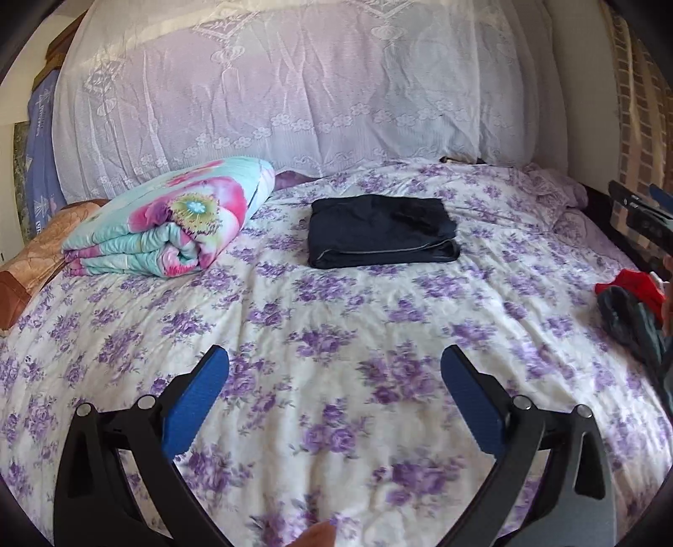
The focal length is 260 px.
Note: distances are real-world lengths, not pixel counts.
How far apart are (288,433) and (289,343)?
0.098 metres

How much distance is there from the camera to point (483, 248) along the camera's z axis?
43.8 centimetres

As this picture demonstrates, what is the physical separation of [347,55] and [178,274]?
0.656 meters

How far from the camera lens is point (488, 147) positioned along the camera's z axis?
57.7cm

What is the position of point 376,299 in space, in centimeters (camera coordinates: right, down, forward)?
(5.1, 2.7, 31.2)

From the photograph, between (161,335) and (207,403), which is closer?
(207,403)

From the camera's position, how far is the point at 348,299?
12.37 inches

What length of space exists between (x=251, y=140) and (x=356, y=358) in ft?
2.102

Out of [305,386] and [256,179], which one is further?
[256,179]

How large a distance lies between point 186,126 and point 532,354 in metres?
0.888

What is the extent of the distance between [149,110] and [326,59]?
0.532 meters

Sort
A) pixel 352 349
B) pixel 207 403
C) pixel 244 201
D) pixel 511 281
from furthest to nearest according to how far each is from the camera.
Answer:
1. pixel 244 201
2. pixel 511 281
3. pixel 352 349
4. pixel 207 403

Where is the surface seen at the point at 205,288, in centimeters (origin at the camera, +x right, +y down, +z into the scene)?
(-16.7, 1.4, 30.6)

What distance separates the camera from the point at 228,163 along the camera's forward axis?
55.1 cm

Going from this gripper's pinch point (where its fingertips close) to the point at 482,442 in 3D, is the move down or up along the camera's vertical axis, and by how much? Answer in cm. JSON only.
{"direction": "down", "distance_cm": 2.0}

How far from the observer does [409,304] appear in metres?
0.299

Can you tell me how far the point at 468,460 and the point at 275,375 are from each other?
6.97 inches

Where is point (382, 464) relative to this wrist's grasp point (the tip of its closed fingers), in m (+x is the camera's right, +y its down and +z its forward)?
(0.034, 0.097, 0.014)

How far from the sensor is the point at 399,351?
0.238 meters

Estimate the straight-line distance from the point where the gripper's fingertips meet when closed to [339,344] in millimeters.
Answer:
124

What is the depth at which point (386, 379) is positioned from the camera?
212 millimetres

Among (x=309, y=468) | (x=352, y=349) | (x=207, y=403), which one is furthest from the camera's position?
(x=352, y=349)

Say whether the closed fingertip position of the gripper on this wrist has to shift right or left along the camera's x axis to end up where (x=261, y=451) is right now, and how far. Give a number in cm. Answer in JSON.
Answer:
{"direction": "left", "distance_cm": 5.3}

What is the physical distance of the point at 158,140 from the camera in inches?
22.12

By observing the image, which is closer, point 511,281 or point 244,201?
point 511,281

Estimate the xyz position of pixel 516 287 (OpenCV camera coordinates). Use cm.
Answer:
(27.7, 1.6, 32.3)

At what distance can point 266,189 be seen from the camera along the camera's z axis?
58.8 cm
